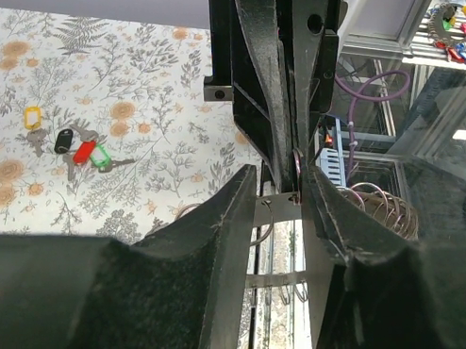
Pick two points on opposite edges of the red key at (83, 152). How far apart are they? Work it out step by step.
Actual size ≈ 3.7 cm
Edge pixels: (78, 163), (89, 141)
Size in pixels = √((89 - 78)² + (163 - 141)²) = 25 px
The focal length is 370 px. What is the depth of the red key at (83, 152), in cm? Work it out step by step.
Depth = focal length · actual size / size in pixels = 370 · 3.7 / 25 = 54.8 cm
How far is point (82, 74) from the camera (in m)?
0.660
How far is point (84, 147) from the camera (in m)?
0.559
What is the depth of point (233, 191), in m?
0.109
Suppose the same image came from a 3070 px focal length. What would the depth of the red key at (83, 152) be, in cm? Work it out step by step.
Depth = focal length · actual size / size in pixels = 3070 · 3.7 / 25 = 454.4 cm
